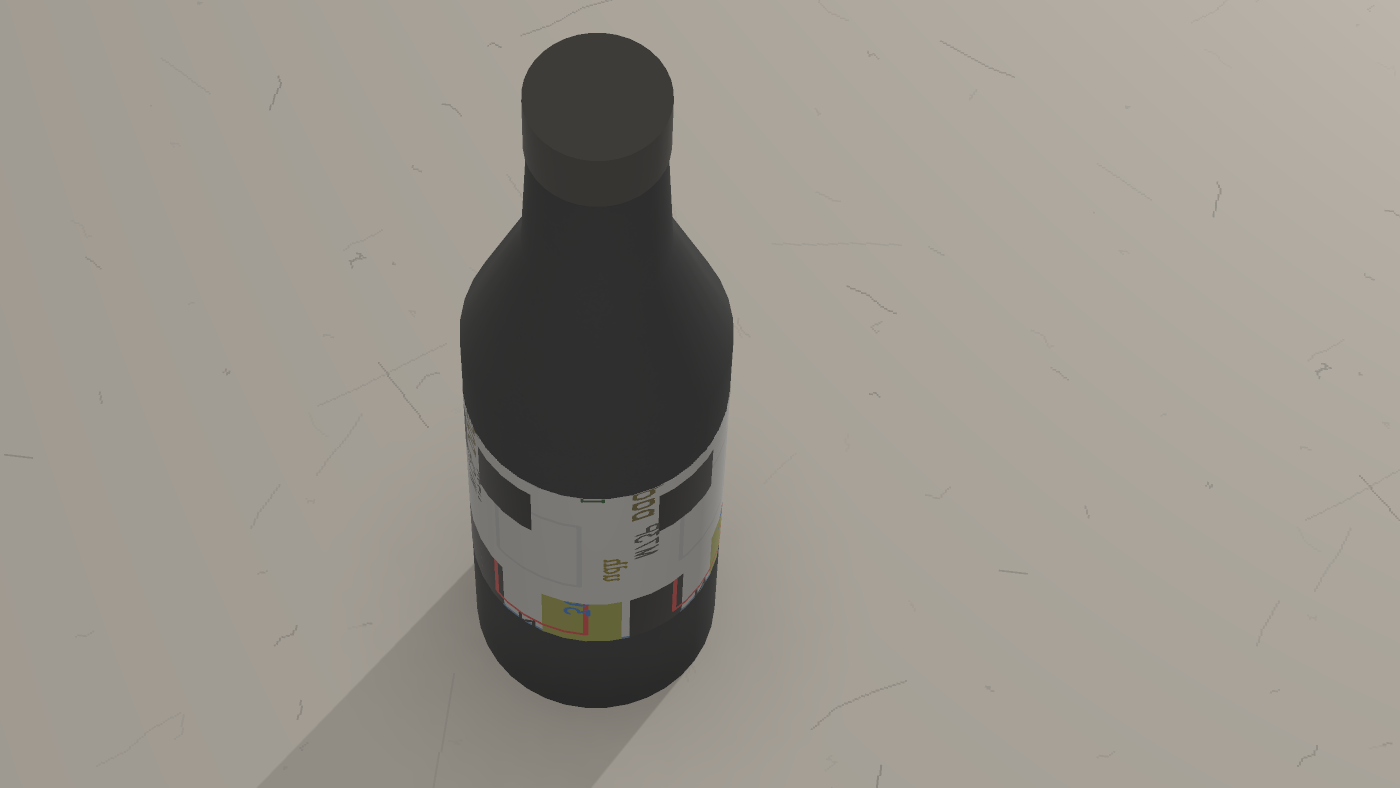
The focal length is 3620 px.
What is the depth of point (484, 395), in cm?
78.2
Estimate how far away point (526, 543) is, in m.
0.827
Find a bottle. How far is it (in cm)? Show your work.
Location: (596, 394)
Edges: (462, 370), (730, 370)
Apparent span = 730 - 462 = 268 px
True span: about 5.8 cm
Depth = focal length * true span / apparent span = 3620 * 5.8 / 268 = 78.3 cm
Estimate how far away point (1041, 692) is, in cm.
90.4
